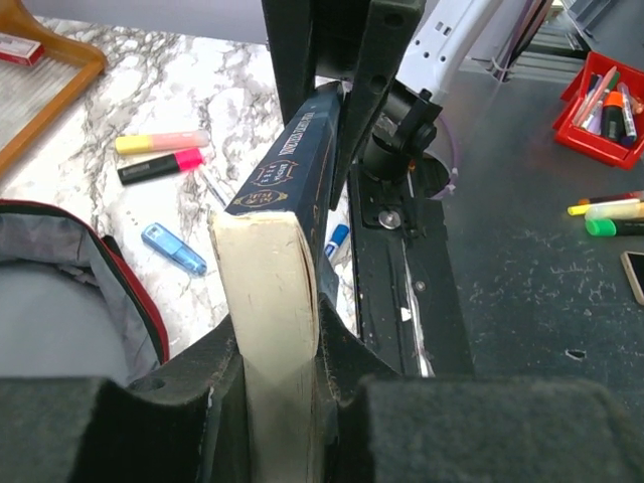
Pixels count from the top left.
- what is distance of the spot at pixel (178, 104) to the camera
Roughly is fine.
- 25 in.
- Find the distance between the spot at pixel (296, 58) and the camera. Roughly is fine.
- 8 in.
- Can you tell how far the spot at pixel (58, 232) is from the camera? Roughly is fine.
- 16 in.
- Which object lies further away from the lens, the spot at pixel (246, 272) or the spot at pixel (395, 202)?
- The spot at pixel (395, 202).
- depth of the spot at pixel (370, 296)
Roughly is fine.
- 20 in.
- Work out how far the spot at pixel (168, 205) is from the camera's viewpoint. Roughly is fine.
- 21 in.
